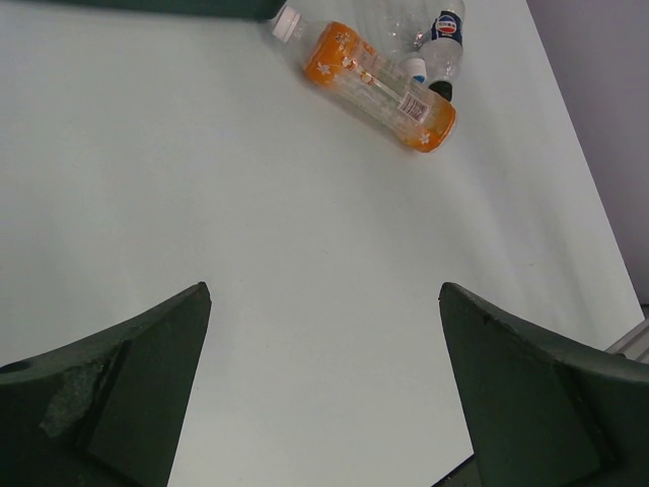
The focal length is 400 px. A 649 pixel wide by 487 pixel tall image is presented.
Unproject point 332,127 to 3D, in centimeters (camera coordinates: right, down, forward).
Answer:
(0.4, -13.1, 43.3)

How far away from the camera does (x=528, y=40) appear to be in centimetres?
71.0

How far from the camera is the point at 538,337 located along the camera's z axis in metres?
0.092

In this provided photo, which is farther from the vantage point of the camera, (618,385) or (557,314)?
(557,314)

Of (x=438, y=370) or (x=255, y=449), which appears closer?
(x=255, y=449)

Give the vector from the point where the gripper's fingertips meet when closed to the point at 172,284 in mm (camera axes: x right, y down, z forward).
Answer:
(-122, 13, 166)

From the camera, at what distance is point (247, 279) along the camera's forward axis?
347 millimetres

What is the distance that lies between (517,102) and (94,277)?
649 mm

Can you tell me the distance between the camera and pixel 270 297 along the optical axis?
35.4 cm

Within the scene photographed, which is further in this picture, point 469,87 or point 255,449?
point 469,87

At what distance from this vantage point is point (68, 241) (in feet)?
0.937

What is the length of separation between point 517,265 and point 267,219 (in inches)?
14.47

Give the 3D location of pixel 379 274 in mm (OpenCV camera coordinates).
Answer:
(55, 29, 420)

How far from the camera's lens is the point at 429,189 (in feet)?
1.602

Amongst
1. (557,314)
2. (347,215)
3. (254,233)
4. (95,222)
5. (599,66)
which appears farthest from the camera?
(599,66)

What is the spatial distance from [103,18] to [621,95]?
2.681 ft

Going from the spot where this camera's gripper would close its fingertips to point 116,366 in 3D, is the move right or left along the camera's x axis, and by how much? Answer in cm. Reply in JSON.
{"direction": "left", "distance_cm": 4.4}

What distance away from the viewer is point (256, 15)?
0.404 metres

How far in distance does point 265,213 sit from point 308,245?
5.2cm

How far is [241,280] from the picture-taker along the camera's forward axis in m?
0.344

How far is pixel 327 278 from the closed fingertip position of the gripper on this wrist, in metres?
0.239

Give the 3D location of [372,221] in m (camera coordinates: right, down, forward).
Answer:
(0.049, -0.027, 0.432)

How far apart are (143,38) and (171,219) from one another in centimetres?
16.8

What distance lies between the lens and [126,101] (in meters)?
0.329

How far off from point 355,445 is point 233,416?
0.397ft

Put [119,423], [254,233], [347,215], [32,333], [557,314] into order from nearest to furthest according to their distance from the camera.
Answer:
[119,423] → [32,333] → [254,233] → [347,215] → [557,314]

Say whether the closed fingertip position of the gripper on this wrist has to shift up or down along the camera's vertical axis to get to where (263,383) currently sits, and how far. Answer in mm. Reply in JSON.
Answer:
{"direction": "down", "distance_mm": 97}
